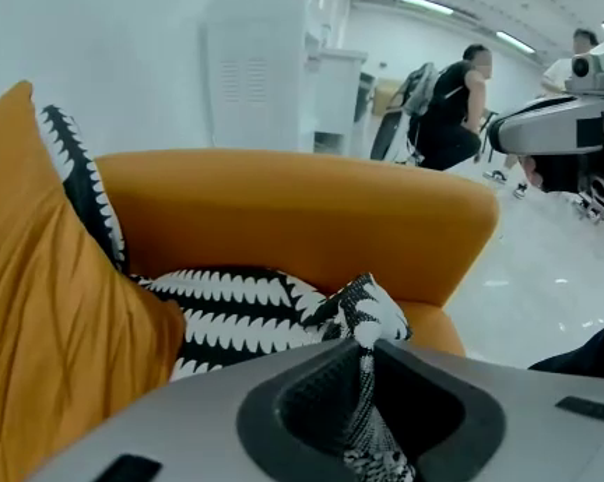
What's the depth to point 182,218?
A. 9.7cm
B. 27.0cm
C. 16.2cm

B

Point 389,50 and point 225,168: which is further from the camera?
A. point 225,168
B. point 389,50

B

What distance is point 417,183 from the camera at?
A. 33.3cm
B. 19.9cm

B

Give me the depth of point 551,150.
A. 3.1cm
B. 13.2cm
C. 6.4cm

C

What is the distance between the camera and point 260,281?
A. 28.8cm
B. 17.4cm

A

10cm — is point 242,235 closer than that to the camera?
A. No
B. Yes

A

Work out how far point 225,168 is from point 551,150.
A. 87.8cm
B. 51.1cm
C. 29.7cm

C

